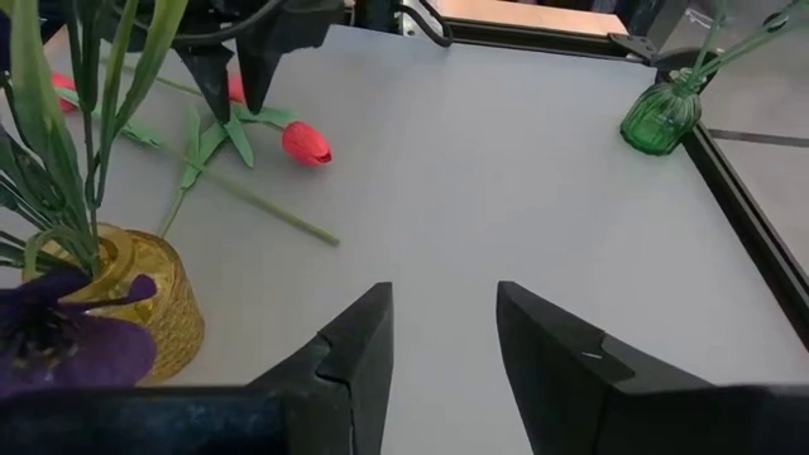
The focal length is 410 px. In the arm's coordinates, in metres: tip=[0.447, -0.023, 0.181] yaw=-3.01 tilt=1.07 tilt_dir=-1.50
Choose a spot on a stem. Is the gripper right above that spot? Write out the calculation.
Stem: pixel (254, 200)
Where the gripper would land: (394, 453)
Error right in the image ≈ -0.124 m
Error up in the image ≈ 0.186 m
Image right, in the arm's axes = (cos(yaw), sin(yaw)) = (cos(-3.01), sin(-3.01)) = (-0.991, -0.131)
Image up, in the arm's axes = (-sin(yaw), cos(yaw)) = (0.131, -0.991)
Move = error right × image right + error up × image up = -0.124 × (-0.991, -0.131) + 0.186 × (0.131, -0.991) = (0.147, -0.168) m
Target = tip + move = (0.447, -0.023) + (0.147, -0.168) = (0.594, -0.191) m
Length of the move = √(0.147² + (-0.168)²) = 0.223 m
Lined up (within 0.02 m)? 0.223 ≥ 0.02, so no
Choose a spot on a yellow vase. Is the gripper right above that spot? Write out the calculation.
Yellow vase: pixel (135, 253)
Where the gripper would land: (394, 453)
Error right in the image ≈ -0.141 m
Error up in the image ≈ 0.068 m
Image right, in the arm's axes = (cos(yaw), sin(yaw)) = (cos(-3.01), sin(-3.01)) = (-0.991, -0.131)
Image up, in the arm's axes = (-sin(yaw), cos(yaw)) = (0.131, -0.991)
Move = error right × image right + error up × image up = -0.141 × (-0.991, -0.131) + 0.068 × (0.131, -0.991) = (0.149, -0.049) m
Target = tip + move = (0.447, -0.023) + (0.149, -0.049) = (0.596, -0.072) m
Length of the move = √(0.149² + (-0.049)²) = 0.157 m
Lined up (within 0.02 m)? 0.157 ≥ 0.02, so no
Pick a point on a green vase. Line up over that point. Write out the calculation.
Green vase: pixel (664, 114)
Where the gripper would land: (394, 453)
Error right in the image ≈ 0.273 m
Error up in the image ≈ 0.311 m
Image right, in the arm's axes = (cos(yaw), sin(yaw)) = (cos(-3.01), sin(-3.01)) = (-0.991, -0.131)
Image up, in the arm's axes = (-sin(yaw), cos(yaw)) = (0.131, -0.991)
Move = error right × image right + error up × image up = 0.273 × (-0.991, -0.131) + 0.311 × (0.131, -0.991) = (-0.230, -0.344) m
Target = tip + move = (0.447, -0.023) + (-0.230, -0.344) = (0.217, -0.367) m
Length of the move = √((-0.230)² + (-0.344)²) = 0.414 m
Lined up to begin with (within 0.02 m)? 0.414 ≥ 0.02, so no
